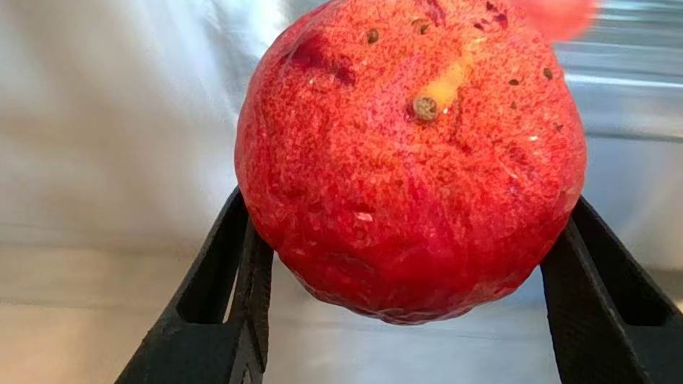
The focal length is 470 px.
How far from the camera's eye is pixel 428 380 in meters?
1.04

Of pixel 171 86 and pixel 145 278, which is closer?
pixel 171 86

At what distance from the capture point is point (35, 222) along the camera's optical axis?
1139 mm

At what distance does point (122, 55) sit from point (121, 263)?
0.72m

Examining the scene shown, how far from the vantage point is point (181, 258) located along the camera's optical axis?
1.23 m

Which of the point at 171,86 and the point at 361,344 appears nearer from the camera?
the point at 171,86

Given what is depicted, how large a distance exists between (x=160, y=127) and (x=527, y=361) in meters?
0.91

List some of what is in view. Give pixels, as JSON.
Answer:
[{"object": "round red fruit", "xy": [408, 147]}]

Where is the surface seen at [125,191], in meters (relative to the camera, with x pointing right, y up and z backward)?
(-0.436, 0.002, -0.978)

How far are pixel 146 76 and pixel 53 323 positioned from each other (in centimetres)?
77.7

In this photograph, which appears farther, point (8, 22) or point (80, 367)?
point (80, 367)

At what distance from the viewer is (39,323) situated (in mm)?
1156

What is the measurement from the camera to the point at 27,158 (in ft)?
2.97

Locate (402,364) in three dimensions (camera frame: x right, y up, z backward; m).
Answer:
(0.137, -0.388, -1.063)

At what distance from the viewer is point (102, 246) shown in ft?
4.00

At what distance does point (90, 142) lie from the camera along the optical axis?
846 millimetres

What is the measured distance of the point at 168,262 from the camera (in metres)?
1.22

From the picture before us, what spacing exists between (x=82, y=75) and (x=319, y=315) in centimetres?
70.5
